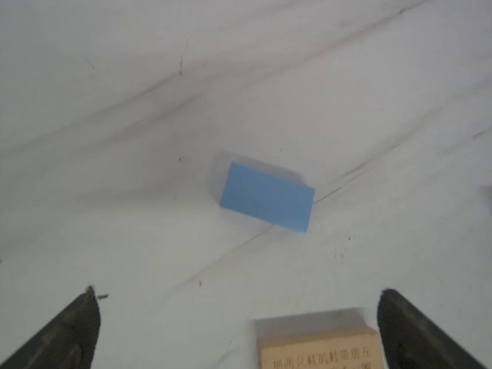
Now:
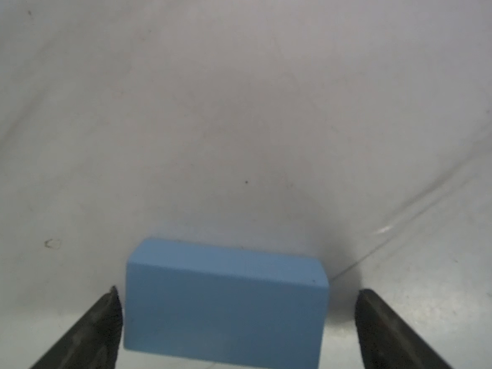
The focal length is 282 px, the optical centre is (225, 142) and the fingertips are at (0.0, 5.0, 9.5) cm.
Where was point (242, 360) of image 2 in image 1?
[273, 221]
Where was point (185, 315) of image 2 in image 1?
[253, 190]
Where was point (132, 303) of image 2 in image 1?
[228, 184]
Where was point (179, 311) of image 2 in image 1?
[251, 187]
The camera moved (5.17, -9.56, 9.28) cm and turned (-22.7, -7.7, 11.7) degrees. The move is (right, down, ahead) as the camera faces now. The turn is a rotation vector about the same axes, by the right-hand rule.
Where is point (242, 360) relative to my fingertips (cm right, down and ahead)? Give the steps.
Match in image 1: (273, 221)
Lens distortion: small
With the camera's turn undone = (273, 221) rotated by (22.7, 7.7, -11.7) degrees = (316, 93)
Disparity in y = 93 - 360 = -267 px
Pixels from centre = 93 - 142 = -49 px
Depth = (focal length · move down - pixels from centre · move ahead) / disparity = (282 · (-9.56) - (-49) · 9.28) / (-267) = (-2695.92 - (-454.72)) / (-267) = -2241.2 / (-267) = 8.4 cm
Right of the camera ≈ 0.5 cm
Down from the camera ≈ 6.1 cm
From the fingertips = (right, down, depth) - fingertips = (0.5, 6.1, 8.4) - (0.0, 5.0, 9.5) = (0.5, 1.1, -1.1) cm
Between the fingers? yes
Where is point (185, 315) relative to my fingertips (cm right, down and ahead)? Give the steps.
Match in image 1: (253, 190)
Lens distortion: small
With the camera's turn undone = (253, 190) rotated by (22.7, 7.7, -11.7) degrees = (291, 66)
Disparity in y = 66 - 315 = -249 px
Pixels from centre = 66 - 142 = -76 px
Depth = (focal length · move down - pixels from centre · move ahead) / disparity = (282 · (-9.56) - (-76) · 9.28) / (-249) = (-2695.92 - (-705.28)) / (-249) = -1990.64 / (-249) = 8.0 cm
Right of the camera ≈ -1.1 cm
Down from the camera ≈ 4.6 cm
From the fingertips = (right, down, depth) - fingertips = (-1.1, 4.6, 8.0) - (0.0, 5.0, 9.5) = (-1.1, -0.4, -1.5) cm
Between the fingers? maybe
